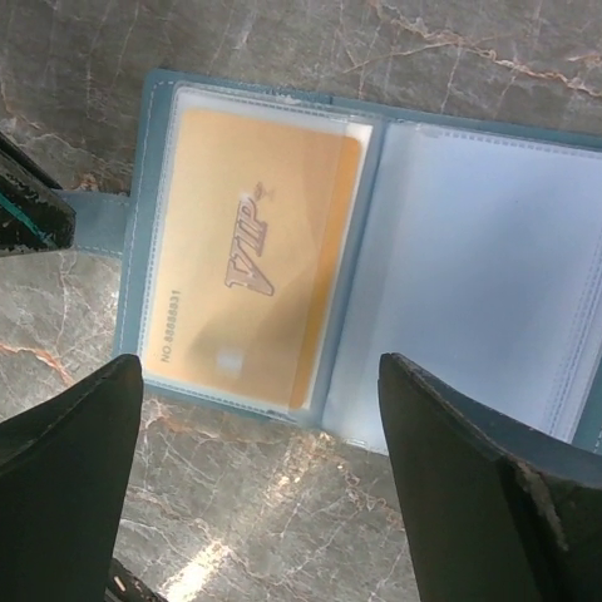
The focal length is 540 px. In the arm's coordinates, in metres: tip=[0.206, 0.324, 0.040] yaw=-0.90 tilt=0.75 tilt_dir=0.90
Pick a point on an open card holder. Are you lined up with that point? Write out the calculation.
Open card holder: pixel (487, 276)
Where the gripper would land, going straight down: (274, 347)
Error right in the image ≈ 0.061 m
Error up in the image ≈ 0.023 m
Image right, in the arm's axes = (cos(yaw), sin(yaw)) = (cos(-0.90), sin(-0.90)) = (0.622, -0.783)
Image up, in the arm's axes = (-sin(yaw), cos(yaw)) = (0.783, 0.622)
Move = error right × image right + error up × image up = 0.061 × (0.622, -0.783) + 0.023 × (0.783, 0.622) = (0.056, -0.033) m
Target = tip + move = (0.206, 0.324) + (0.056, -0.033) = (0.262, 0.291) m
Distance to move = √(0.056² + (-0.033)²) = 0.065 m
Lined up (within 0.02 m)? 0.065 ≥ 0.02, so no
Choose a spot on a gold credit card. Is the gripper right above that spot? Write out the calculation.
Gold credit card: pixel (255, 251)
Where the gripper would land, going straight down: (274, 347)
Error right in the image ≈ -0.006 m
Error up in the image ≈ 0.029 m
Image right, in the arm's axes = (cos(yaw), sin(yaw)) = (cos(-0.90), sin(-0.90)) = (0.622, -0.783)
Image up, in the arm's axes = (-sin(yaw), cos(yaw)) = (0.783, 0.622)
Move = error right × image right + error up × image up = -0.006 × (0.622, -0.783) + 0.029 × (0.783, 0.622) = (0.019, 0.023) m
Target = tip + move = (0.206, 0.324) + (0.019, 0.023) = (0.225, 0.347) m
Distance to move = √(0.019² + 0.023²) = 0.030 m
Lined up (within 0.02 m)? 0.030 ≥ 0.02, so no
